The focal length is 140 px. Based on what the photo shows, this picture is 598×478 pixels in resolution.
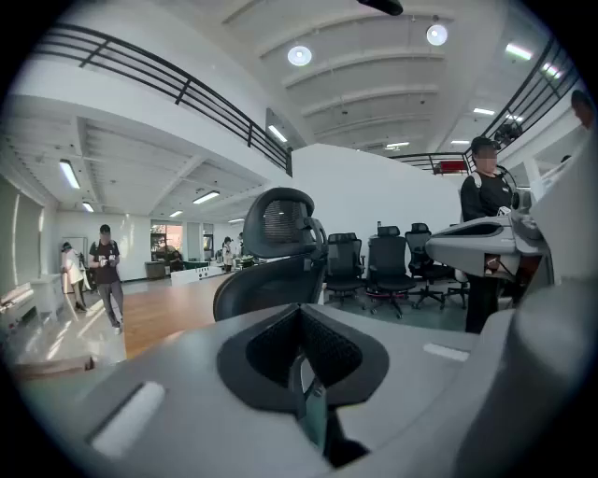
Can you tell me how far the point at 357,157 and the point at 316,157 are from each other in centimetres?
98.9

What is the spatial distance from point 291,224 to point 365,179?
9.777 feet

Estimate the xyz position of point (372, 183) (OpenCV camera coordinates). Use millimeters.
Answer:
(1539, -1084, 2636)

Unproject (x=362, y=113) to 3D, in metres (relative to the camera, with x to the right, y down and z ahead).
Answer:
(2.484, -4.773, 4.177)

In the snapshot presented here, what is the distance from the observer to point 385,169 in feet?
8.222

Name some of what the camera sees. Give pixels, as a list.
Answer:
- chair [271,288]
- person [106,272]

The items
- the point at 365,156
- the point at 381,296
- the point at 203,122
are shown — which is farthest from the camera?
the point at 365,156

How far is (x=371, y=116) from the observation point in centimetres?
422.5

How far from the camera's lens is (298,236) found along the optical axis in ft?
1.186

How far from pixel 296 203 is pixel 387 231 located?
190.3 cm

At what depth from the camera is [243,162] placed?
198.8 centimetres

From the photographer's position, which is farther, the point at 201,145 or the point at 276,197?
the point at 201,145

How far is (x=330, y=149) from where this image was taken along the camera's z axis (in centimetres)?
304.2

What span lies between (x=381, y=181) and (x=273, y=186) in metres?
2.234

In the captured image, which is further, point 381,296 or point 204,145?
point 381,296

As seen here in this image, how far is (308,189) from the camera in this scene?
326.9 centimetres

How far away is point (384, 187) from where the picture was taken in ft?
8.295

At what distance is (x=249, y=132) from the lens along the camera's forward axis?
7.379 feet
